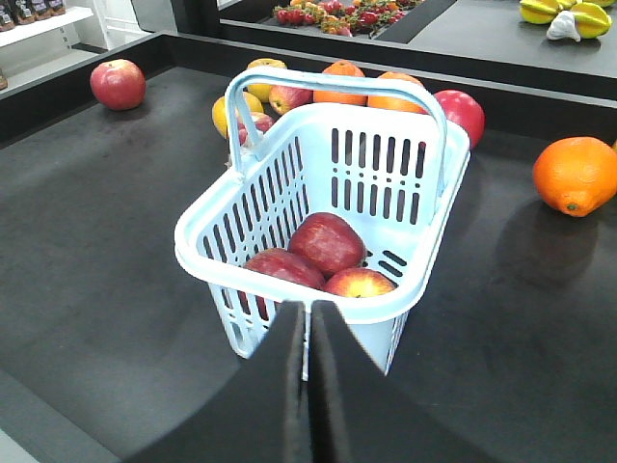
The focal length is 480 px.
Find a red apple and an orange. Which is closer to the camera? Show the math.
Red apple: at (117, 81), depth ≈ 87.2 cm
Orange: at (575, 171), depth ≈ 56.0 cm
Comparison: 56.0 < 87.2
Closer to the camera: orange
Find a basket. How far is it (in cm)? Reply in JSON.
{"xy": [384, 169], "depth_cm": 54.4}
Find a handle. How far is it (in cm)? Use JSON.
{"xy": [412, 92], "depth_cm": 33.4}
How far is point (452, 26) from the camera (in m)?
1.178
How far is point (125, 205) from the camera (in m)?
0.674
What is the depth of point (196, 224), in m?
0.398
